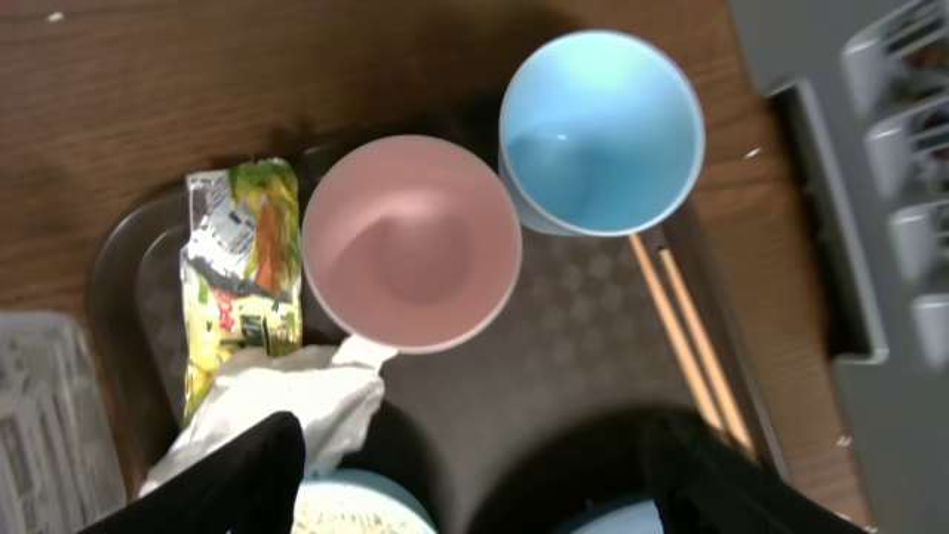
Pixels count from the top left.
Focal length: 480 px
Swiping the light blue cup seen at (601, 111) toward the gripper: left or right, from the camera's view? Left.
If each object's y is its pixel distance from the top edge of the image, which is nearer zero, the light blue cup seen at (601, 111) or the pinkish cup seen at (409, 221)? The light blue cup.
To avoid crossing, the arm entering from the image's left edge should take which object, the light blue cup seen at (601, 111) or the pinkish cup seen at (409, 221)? The pinkish cup.
